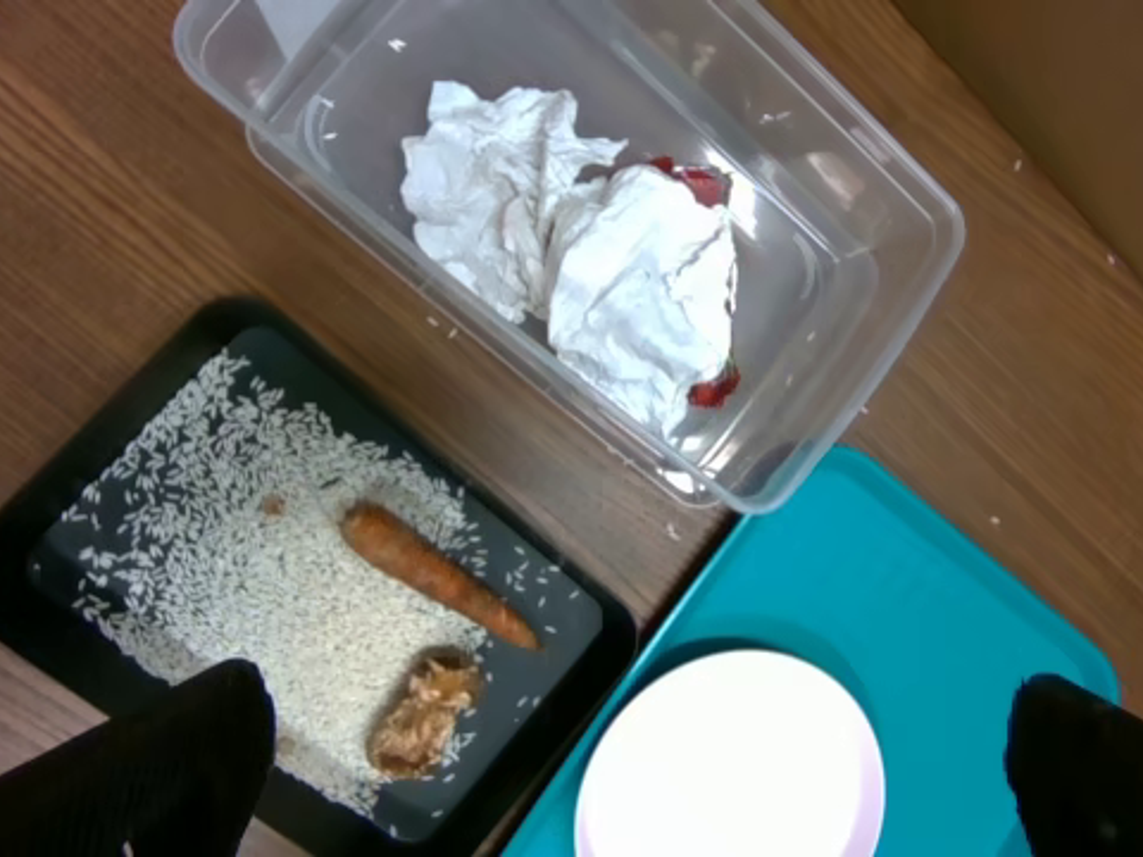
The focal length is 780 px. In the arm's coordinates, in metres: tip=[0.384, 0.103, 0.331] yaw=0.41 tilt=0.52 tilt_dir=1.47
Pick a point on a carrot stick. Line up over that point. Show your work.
Carrot stick: pixel (384, 539)
Spot straight below the gripper: (472, 488)
Gap right in the image ≈ -0.044 m
Gap up in the image ≈ -0.023 m
Image right, in the arm's axes = (cos(yaw), sin(yaw)) = (cos(0.41), sin(0.41)) = (0.917, 0.399)
Image up, in the arm's axes = (-sin(yaw), cos(yaw)) = (-0.399, 0.917)
Move = gap right × image right + gap up × image up = -0.044 × (0.917, 0.399) + (-0.023) × (-0.399, 0.917) = (-0.031, -0.039) m
New position = tip + move = (0.384, 0.103) + (-0.031, -0.039) = (0.353, 0.064) m
Distance to move = √((-0.031)² + (-0.039)²) = 0.050 m
Lined up already (within 0.02 m)? 0.050 ≥ 0.02, so no
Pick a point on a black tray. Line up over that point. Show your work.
Black tray: pixel (13, 570)
Spot straight below the gripper: (472, 488)
Gap right in the image ≈ -0.214 m
Gap up in the image ≈ -0.038 m
Image right, in the arm's axes = (cos(yaw), sin(yaw)) = (cos(0.41), sin(0.41)) = (0.917, 0.399)
Image up, in the arm's axes = (-sin(yaw), cos(yaw)) = (-0.399, 0.917)
Move = gap right × image right + gap up × image up = -0.214 × (0.917, 0.399) + (-0.038) × (-0.399, 0.917) = (-0.181, -0.120) m
New position = tip + move = (0.384, 0.103) + (-0.181, -0.120) = (0.203, -0.017) m
Distance to move = √((-0.181)² + (-0.120)²) = 0.217 m
Lined up already (within 0.02 m)? 0.217 ≥ 0.02, so no
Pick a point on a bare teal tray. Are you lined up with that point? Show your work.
Bare teal tray: pixel (848, 584)
Spot straight below the gripper: (472, 488)
Gap right in the image ≈ 0.226 m
Gap up in the image ≈ -0.060 m
Image right, in the arm's axes = (cos(yaw), sin(yaw)) = (cos(0.41), sin(0.41)) = (0.917, 0.399)
Image up, in the arm's axes = (-sin(yaw), cos(yaw)) = (-0.399, 0.917)
Move = gap right × image right + gap up × image up = 0.226 × (0.917, 0.399) + (-0.060) × (-0.399, 0.917) = (0.231, 0.035) m
New position = tip + move = (0.384, 0.103) + (0.231, 0.035) = (0.615, 0.138) m
Distance to move = √(0.231² + 0.035²) = 0.234 m
Lined up (within 0.02 m)? 0.234 ≥ 0.02, so no
